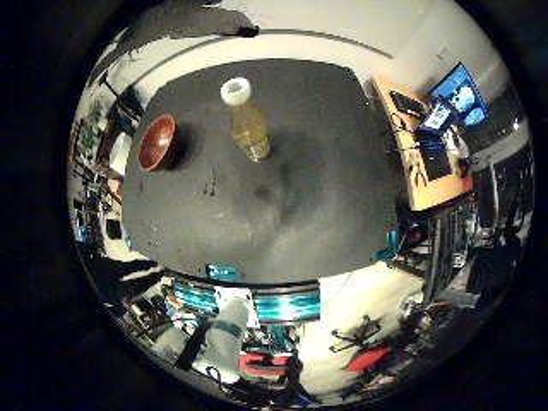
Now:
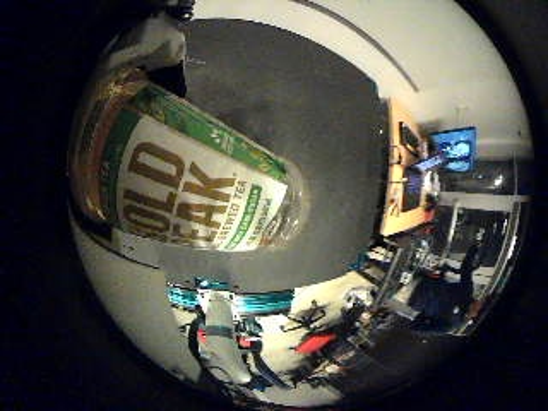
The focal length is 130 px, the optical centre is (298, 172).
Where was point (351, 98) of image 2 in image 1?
[327, 86]
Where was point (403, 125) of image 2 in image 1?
[394, 93]
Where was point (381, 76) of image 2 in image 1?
[352, 60]
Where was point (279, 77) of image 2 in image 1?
[260, 92]
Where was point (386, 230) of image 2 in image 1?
[417, 204]
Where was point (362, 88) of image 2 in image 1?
[338, 76]
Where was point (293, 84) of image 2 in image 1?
[271, 93]
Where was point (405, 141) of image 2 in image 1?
[403, 107]
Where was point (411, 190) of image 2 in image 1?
[434, 156]
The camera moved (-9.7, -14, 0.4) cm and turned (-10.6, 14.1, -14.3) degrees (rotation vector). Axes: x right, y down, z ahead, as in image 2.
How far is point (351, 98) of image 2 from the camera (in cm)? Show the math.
Same point in image 1: (327, 86)
Lens distortion: too large to triangulate
Depth ≈ 44.0 cm
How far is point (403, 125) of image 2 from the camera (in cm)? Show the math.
Same point in image 1: (394, 93)
Lens distortion: too large to triangulate
Depth ≈ 58.1 cm
